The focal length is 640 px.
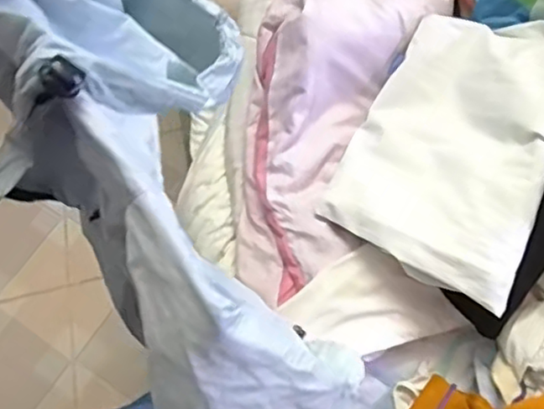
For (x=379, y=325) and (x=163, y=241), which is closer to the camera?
(x=163, y=241)

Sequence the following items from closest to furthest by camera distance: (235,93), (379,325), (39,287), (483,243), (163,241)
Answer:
1. (163,241)
2. (483,243)
3. (379,325)
4. (235,93)
5. (39,287)

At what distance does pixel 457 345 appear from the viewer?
2.333 ft

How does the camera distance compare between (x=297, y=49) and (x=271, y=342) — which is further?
(x=297, y=49)

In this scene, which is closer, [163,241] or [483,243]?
[163,241]

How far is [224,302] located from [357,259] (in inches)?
17.27

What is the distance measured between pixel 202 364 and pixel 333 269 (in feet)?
1.368

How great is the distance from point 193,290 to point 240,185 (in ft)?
1.687

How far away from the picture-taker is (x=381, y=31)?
2.240ft

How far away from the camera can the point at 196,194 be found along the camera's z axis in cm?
78.6

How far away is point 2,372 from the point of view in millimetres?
1277

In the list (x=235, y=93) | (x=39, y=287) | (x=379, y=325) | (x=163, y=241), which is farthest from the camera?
(x=39, y=287)

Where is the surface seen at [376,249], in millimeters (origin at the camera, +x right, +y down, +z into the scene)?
(113, 47, 681)

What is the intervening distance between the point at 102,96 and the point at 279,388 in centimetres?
15.6

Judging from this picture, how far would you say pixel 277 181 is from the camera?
28.09 inches

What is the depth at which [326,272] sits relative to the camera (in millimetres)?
672

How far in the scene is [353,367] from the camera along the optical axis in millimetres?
454

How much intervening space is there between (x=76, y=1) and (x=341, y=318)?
1.551ft

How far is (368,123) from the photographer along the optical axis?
0.713 metres

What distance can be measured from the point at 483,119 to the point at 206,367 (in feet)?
1.580

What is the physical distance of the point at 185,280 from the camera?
0.250 metres

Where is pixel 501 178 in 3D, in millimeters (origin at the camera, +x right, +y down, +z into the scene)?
(229, -26, 617)

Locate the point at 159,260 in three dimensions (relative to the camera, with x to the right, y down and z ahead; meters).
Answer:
(-0.043, 0.021, 0.253)
